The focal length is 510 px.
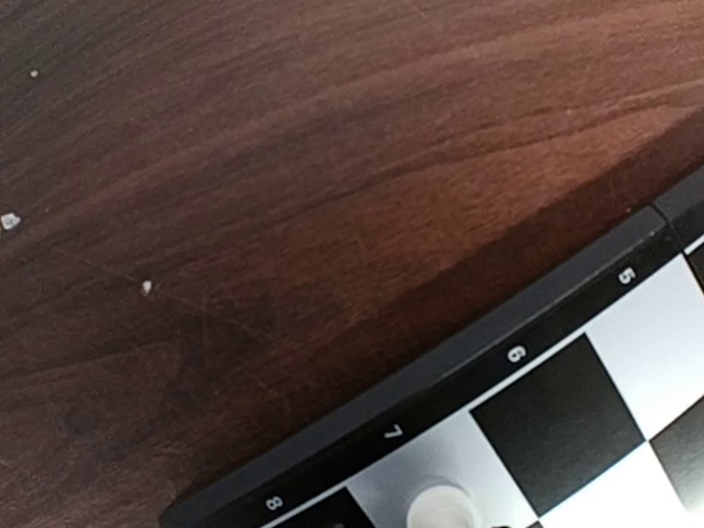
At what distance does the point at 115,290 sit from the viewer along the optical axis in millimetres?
131

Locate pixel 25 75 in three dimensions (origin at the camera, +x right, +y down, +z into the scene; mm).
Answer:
(-110, -62, 141)

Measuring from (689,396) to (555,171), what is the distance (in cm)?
6.7

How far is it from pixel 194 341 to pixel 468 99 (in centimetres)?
9.5

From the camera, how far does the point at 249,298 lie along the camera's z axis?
12.8 cm

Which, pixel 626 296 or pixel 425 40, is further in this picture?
pixel 425 40

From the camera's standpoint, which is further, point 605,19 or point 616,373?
point 605,19

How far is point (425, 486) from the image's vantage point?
0.104m

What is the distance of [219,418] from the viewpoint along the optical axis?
0.125 m

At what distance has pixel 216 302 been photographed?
0.128 metres

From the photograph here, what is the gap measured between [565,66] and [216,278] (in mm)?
110

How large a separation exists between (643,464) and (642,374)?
0.87 inches

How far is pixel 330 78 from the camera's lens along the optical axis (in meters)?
0.131

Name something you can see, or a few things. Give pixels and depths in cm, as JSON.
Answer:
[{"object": "white pawn", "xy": [437, 525], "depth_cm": 9.7}]

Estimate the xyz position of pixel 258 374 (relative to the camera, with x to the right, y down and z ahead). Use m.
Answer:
(-0.024, 0.027, 0.126)

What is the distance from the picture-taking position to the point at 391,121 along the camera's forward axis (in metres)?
0.129

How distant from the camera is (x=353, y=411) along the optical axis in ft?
0.353
